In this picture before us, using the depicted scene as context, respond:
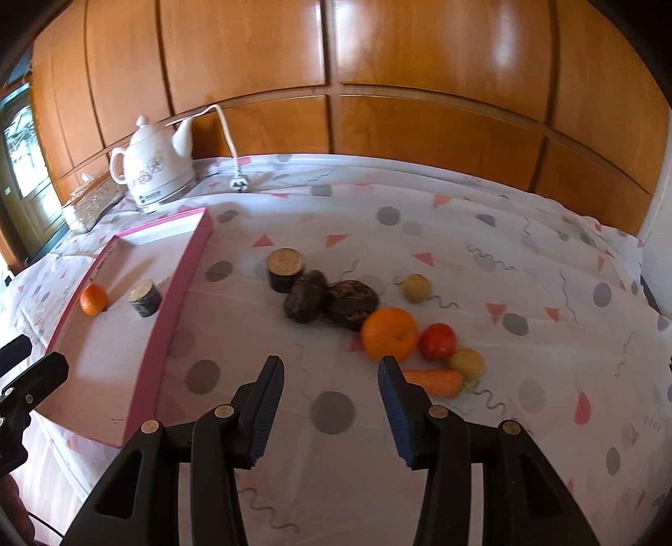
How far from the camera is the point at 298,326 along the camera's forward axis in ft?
0.686

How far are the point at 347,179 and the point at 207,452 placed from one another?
39.7 centimetres

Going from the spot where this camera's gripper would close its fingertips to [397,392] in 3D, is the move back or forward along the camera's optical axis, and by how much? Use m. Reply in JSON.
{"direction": "back", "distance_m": 0.042}

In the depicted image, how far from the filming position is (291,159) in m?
0.424

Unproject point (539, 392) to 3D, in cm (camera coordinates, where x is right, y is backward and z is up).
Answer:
(17.5, -15.2, -8.4)

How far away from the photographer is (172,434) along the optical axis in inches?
2.53

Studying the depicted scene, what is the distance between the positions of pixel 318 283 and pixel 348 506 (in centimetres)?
15.8

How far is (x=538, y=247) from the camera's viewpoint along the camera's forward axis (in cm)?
26.4

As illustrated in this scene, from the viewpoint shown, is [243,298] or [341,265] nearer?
[243,298]

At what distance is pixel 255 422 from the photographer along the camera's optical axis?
0.073 meters

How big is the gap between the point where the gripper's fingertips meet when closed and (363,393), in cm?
5.7

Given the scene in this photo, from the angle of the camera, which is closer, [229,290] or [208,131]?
[229,290]

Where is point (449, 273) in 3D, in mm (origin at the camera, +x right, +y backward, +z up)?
(125, -251, 21)

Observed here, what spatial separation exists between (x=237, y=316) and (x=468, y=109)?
44.9cm

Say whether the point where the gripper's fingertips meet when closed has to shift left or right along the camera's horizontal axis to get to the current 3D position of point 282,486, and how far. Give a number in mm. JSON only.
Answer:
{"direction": "left", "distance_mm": 30}

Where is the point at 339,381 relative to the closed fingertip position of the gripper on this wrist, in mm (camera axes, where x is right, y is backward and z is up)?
(6, -47, -27)

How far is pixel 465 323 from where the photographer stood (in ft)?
0.679

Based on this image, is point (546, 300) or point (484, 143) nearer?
point (546, 300)

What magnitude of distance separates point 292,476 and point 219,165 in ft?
1.785

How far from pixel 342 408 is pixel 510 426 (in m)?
0.118

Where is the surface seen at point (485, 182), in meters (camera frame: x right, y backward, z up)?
(0.270, -0.362, 0.192)

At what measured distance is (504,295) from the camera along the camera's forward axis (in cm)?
22.6

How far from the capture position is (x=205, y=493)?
0.041 m

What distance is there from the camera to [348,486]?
0.406ft

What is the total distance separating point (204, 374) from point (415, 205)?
307 mm

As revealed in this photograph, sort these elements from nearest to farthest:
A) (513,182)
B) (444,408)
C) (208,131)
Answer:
(444,408)
(513,182)
(208,131)

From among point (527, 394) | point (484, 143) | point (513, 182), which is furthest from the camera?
point (513, 182)
